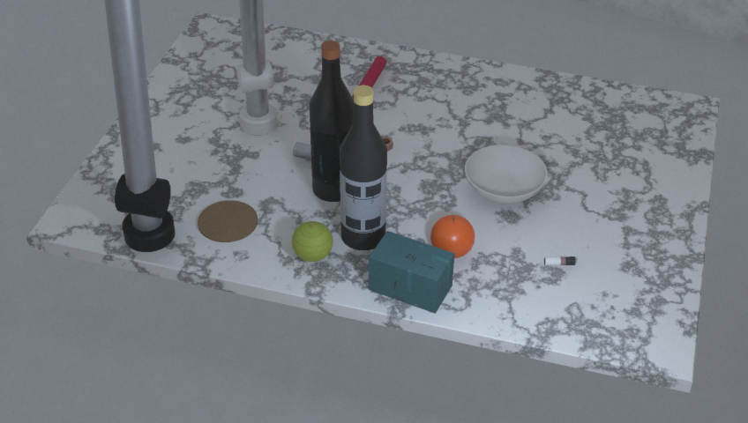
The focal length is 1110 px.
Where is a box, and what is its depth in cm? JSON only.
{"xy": [411, 271], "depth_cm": 172.3}
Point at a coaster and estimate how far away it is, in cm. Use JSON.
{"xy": [228, 221], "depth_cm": 191.0}
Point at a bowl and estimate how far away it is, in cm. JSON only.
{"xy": [505, 174], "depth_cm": 200.9}
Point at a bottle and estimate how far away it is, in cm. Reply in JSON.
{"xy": [329, 124], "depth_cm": 184.1}
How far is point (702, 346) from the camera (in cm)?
295.2
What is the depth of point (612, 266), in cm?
184.1
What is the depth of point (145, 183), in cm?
178.5
